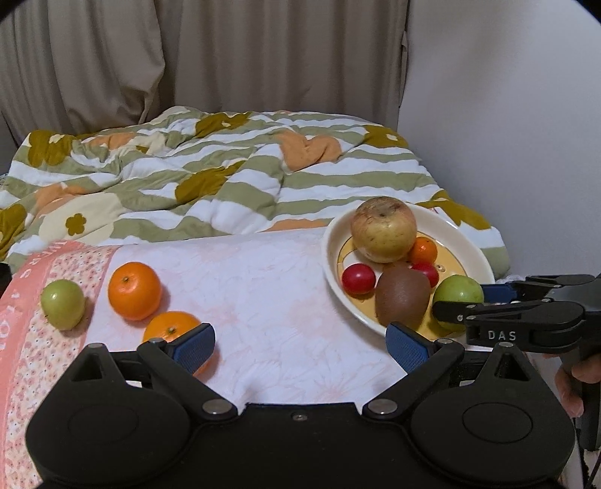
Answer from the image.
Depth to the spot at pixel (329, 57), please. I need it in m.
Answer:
around 1.046 metres
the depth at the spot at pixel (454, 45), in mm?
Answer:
around 664 millimetres
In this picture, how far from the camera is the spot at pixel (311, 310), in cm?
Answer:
around 26.7 centimetres
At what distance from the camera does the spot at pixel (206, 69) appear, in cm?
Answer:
around 100.8 centimetres
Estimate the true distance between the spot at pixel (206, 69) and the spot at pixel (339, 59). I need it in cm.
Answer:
around 62.1 centimetres
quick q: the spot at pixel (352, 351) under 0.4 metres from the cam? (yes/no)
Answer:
yes
